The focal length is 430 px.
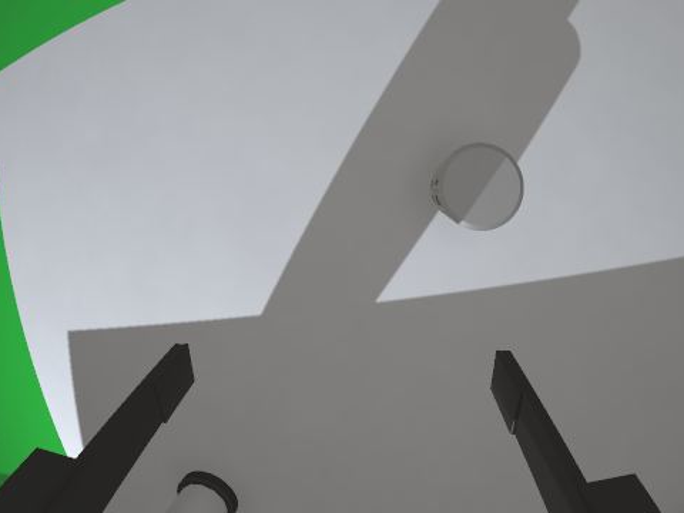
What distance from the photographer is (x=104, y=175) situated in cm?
48.1

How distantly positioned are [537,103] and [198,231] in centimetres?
39.5

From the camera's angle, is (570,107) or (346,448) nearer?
(570,107)

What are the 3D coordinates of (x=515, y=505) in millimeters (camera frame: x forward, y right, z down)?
(461, 223, 326)

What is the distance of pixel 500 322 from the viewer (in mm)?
430

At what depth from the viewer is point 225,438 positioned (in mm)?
508

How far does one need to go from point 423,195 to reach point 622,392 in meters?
0.338

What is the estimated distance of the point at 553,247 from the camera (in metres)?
0.409

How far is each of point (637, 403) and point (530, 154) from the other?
33.4 centimetres

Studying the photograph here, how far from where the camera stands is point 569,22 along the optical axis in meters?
0.367

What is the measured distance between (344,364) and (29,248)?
0.492 metres

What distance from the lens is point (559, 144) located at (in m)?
0.392

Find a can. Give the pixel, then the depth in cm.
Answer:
(478, 187), 29.8 cm

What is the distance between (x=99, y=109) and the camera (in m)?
0.469

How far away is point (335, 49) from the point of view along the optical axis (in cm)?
41.4

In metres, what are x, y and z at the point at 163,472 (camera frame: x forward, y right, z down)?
(0.540, -0.267, 0.318)

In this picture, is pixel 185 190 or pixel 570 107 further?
pixel 185 190
